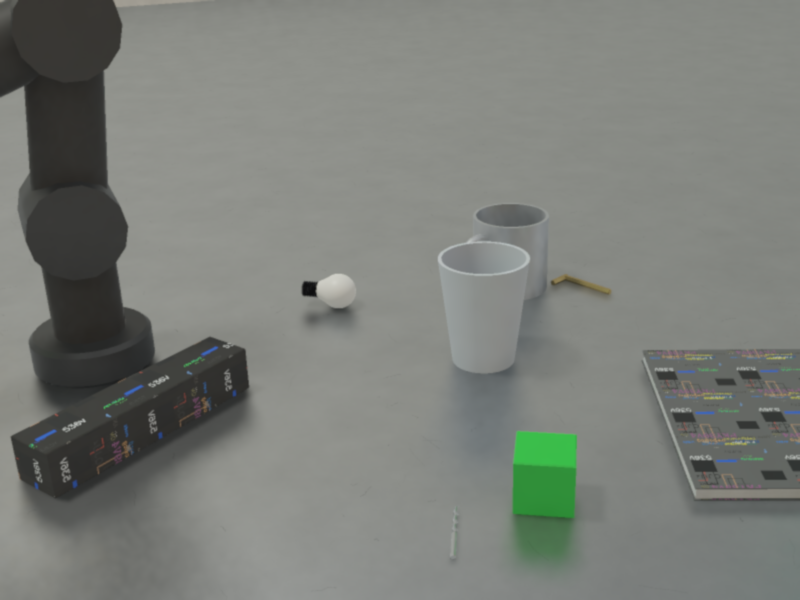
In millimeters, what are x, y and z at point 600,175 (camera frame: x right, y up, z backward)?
(282, 175, -1459)

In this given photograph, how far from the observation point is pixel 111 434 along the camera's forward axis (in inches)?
31.55

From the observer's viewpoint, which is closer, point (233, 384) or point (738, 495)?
point (738, 495)

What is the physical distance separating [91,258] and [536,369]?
404mm

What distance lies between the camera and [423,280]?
3.713ft

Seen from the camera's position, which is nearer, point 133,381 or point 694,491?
point 694,491

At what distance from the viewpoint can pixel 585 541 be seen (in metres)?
0.706

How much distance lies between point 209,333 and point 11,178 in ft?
2.208

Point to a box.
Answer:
(128, 416)

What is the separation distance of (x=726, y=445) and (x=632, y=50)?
165.4cm

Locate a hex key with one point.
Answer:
(580, 283)

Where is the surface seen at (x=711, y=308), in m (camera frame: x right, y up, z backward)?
(0.314, -0.009, -1.043)

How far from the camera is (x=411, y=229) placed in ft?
4.202

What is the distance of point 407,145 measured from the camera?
1632 millimetres

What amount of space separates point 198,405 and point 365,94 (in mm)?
1201

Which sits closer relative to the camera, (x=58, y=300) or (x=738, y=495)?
(x=738, y=495)

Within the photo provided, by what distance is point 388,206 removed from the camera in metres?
1.364

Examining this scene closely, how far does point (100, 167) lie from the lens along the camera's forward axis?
89.1 cm

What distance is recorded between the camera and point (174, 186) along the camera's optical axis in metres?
1.473
